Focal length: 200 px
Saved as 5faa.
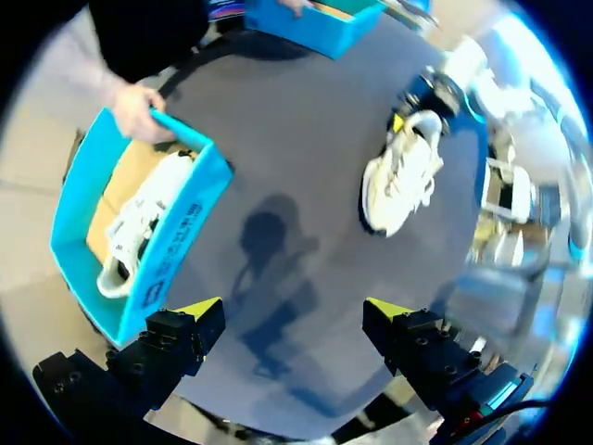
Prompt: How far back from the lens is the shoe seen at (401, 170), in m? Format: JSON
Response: {"answer_m": 0.293}

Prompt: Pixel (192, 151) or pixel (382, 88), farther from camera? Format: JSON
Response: {"answer": "pixel (382, 88)"}

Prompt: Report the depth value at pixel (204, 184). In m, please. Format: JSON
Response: {"answer_m": 0.253}

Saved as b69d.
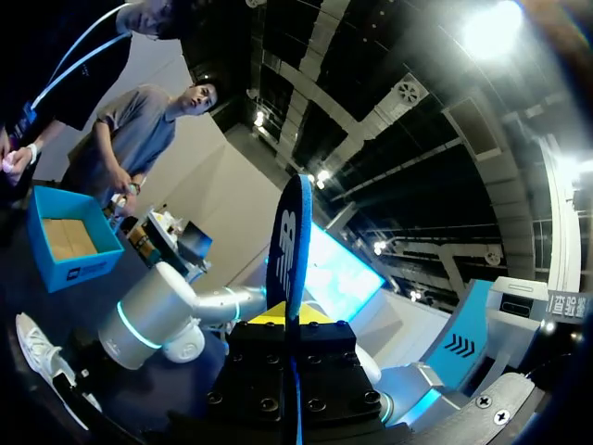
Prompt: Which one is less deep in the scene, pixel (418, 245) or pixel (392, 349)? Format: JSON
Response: {"answer": "pixel (392, 349)"}

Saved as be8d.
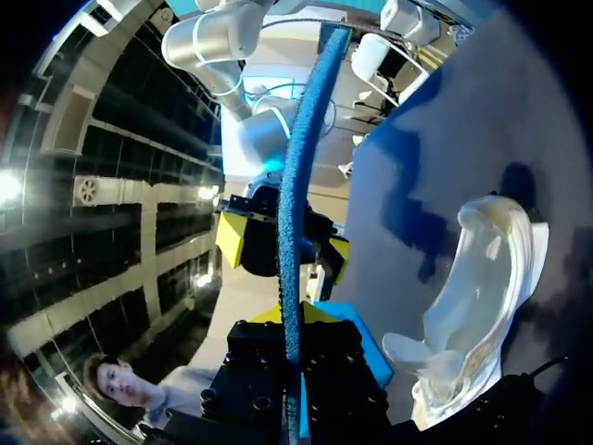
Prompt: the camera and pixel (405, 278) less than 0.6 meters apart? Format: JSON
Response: {"answer": true}

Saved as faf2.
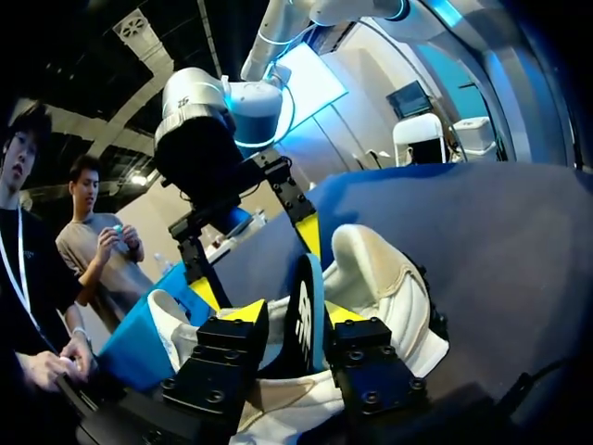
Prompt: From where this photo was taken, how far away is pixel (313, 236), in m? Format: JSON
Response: {"answer_m": 0.150}

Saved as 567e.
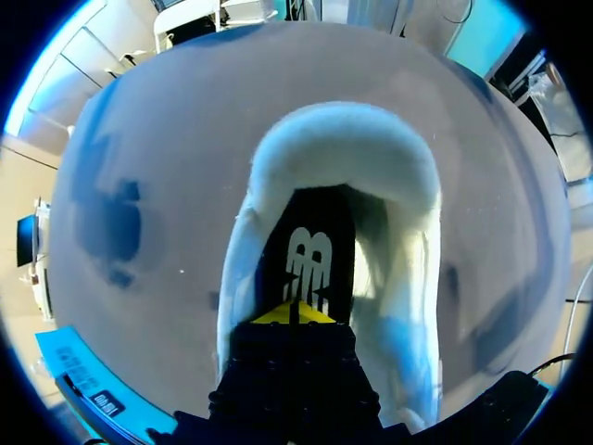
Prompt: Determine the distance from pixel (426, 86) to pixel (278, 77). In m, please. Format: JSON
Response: {"answer_m": 0.186}

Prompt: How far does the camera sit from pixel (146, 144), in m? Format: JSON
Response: {"answer_m": 0.178}

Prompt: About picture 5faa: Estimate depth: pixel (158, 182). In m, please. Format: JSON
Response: {"answer_m": 0.253}

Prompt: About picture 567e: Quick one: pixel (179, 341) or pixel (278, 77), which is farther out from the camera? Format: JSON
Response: {"answer": "pixel (278, 77)"}

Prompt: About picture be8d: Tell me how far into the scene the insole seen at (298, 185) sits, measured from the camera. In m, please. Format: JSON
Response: {"answer_m": 0.054}

